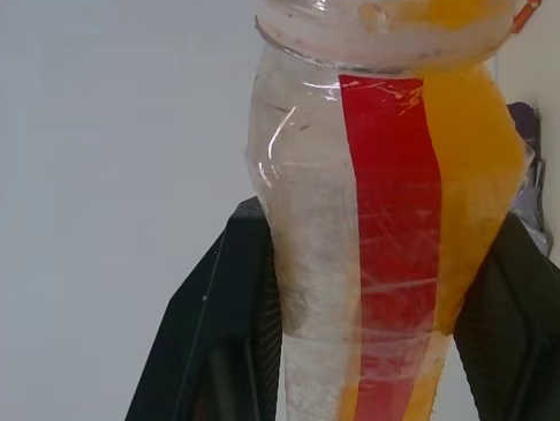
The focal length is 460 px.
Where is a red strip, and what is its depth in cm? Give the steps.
Pixel: (394, 159)
Endpoints: (360, 258), (438, 255)
Size in pixels = √((438 - 360)² + (258 - 255)²) = 78 px
Real size ≈ 1.1 cm
Depth = focal length · real size / size in pixels = 460 · 1.1 / 78 = 6.5 cm
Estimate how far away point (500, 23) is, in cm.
6.3
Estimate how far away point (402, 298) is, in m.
0.07
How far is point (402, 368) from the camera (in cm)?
8.1
